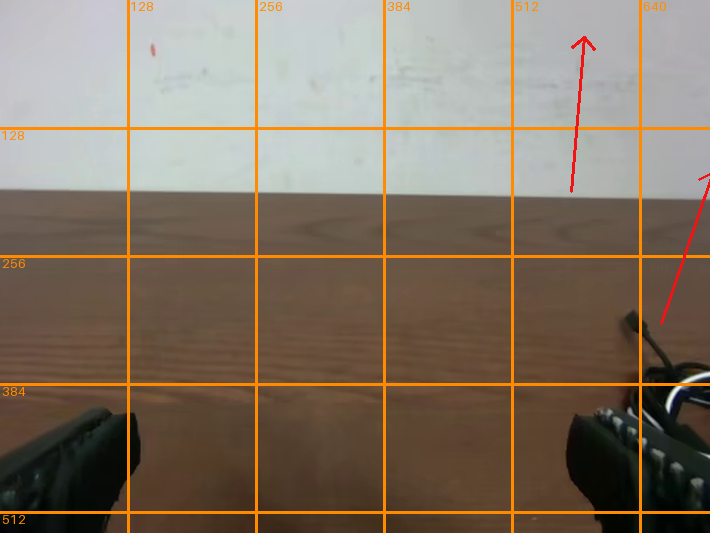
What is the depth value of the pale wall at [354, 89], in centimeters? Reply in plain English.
55.6 centimeters, roughly.
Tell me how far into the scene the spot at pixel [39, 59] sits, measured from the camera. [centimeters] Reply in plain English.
53.0 centimeters or so.
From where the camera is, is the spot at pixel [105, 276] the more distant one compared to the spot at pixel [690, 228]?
No.
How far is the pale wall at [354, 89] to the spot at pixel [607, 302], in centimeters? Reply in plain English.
Somewhere around 35.2 centimeters.
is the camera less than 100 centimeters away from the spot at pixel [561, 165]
Yes.
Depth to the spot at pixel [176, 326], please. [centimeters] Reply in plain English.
I'd say 38.3 centimeters.
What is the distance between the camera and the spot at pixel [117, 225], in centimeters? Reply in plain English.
Around 52.8 centimeters.
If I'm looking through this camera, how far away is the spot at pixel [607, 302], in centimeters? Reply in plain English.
It's roughly 42.8 centimeters from the lens.
